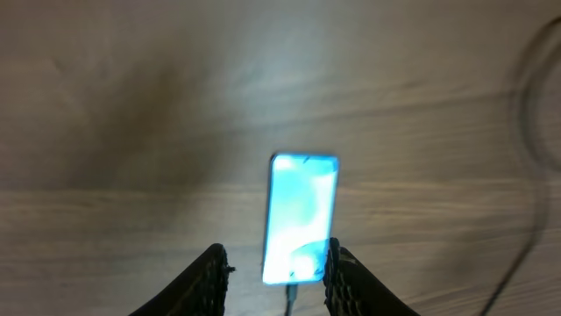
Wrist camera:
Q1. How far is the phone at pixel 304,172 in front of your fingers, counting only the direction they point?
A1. 20.7 centimetres in the pointing direction.

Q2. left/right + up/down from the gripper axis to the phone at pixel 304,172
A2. Shift 2.6 centimetres to the right and 8.1 centimetres down.

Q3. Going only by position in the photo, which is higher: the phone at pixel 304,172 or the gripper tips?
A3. The phone at pixel 304,172 is higher in the photo.

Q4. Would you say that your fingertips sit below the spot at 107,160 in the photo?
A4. Yes.

